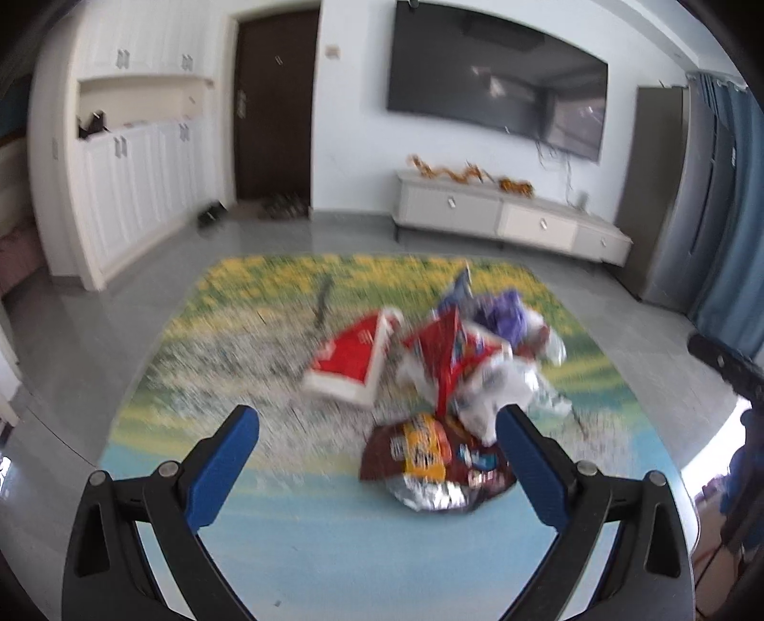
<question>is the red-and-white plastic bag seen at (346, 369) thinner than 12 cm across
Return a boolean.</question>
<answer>true</answer>
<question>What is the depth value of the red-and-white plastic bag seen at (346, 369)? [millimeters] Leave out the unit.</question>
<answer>252</answer>
